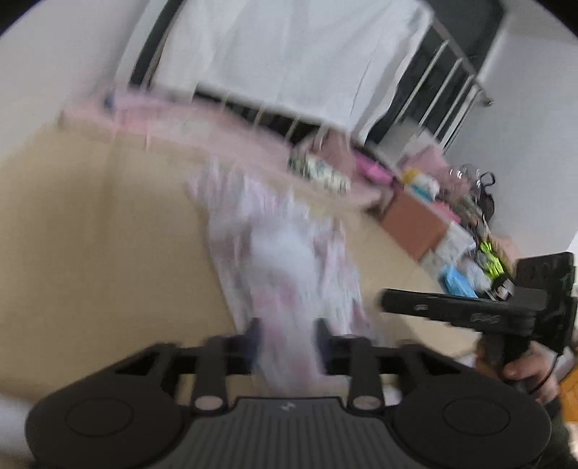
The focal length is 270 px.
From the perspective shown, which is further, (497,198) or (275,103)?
(497,198)

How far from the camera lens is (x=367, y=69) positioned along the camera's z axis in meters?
0.677

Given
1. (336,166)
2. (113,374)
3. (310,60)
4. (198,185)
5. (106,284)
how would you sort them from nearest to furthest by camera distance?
1. (113,374)
2. (106,284)
3. (198,185)
4. (310,60)
5. (336,166)

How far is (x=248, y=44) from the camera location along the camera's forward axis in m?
0.556

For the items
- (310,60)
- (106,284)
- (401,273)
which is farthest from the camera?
(310,60)

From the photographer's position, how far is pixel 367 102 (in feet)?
2.561

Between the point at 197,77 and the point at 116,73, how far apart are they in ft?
1.024

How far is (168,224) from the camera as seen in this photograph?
26.8 centimetres

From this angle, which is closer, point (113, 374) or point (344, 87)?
point (113, 374)

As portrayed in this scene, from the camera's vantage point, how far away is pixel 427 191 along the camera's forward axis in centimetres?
65.5

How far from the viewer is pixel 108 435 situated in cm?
4.1

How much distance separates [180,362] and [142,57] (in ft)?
3.019

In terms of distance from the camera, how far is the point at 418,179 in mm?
669

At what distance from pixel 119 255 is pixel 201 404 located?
19.0 cm

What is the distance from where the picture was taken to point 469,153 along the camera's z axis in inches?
40.58

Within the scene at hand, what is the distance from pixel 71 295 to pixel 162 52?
0.685 meters

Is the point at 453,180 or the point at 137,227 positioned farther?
the point at 453,180

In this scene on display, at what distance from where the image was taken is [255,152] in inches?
26.23

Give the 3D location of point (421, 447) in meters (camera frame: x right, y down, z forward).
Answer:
(0.028, 0.039, 0.042)

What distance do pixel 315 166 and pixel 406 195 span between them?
26.3 cm

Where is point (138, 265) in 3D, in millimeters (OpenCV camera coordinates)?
(-127, 3, 204)

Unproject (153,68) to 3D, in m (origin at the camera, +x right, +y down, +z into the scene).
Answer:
(-0.377, -0.543, 0.535)

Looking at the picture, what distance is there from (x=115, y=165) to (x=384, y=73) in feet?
2.922
